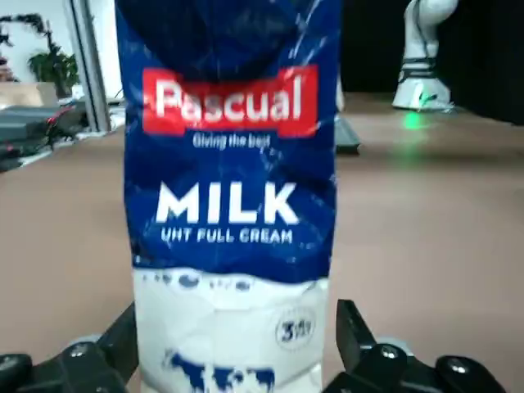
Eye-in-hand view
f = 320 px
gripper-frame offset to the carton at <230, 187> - left by 0.001 m / up by 0.062 m / back by 0.052 m
